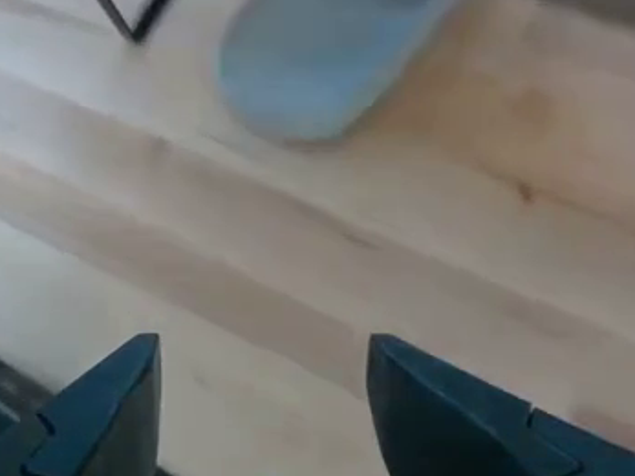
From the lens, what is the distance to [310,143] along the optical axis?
0.293m

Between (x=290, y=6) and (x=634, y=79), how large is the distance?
154mm

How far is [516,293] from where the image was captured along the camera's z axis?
264 mm

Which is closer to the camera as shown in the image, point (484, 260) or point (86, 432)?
point (86, 432)

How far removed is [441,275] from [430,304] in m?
0.014

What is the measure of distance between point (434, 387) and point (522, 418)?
1.2 centimetres

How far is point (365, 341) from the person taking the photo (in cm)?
26.5

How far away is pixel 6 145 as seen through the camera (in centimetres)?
31.6

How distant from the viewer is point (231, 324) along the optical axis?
274mm

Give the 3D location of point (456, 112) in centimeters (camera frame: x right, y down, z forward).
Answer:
(6.2, -5.7, 28.8)

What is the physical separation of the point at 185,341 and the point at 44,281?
0.279 ft

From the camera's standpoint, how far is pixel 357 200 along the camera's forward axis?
0.283 m

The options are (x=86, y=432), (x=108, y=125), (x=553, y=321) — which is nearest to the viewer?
(x=86, y=432)

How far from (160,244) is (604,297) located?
0.643 ft

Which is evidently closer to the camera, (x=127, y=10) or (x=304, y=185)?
(x=304, y=185)

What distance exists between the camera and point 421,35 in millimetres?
283

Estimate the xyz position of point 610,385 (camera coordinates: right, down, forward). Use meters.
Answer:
(0.113, 0.058, 0.251)

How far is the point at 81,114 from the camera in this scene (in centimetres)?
31.5

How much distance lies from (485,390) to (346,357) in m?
0.181

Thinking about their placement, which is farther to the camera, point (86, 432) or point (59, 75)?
point (59, 75)

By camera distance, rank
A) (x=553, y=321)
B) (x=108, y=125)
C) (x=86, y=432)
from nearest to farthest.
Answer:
(x=86, y=432), (x=553, y=321), (x=108, y=125)

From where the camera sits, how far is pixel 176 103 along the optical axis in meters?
0.308

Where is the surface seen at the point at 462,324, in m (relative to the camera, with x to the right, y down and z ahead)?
(0.060, 0.037, 0.263)
